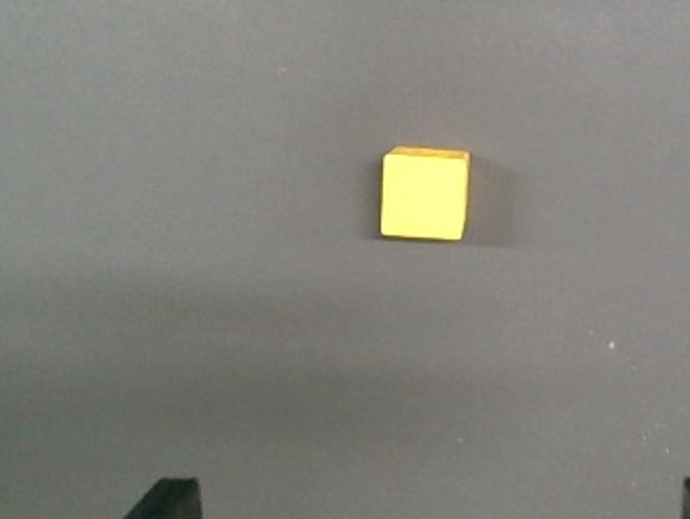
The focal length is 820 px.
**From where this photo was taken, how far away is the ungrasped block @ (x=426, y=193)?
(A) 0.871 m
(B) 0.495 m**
(B)

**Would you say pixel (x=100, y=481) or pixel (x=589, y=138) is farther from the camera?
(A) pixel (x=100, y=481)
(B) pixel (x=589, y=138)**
(A)

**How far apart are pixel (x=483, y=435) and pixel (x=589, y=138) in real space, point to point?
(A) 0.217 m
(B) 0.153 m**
(A)

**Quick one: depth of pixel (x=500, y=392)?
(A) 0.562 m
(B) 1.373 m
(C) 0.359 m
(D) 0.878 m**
(A)

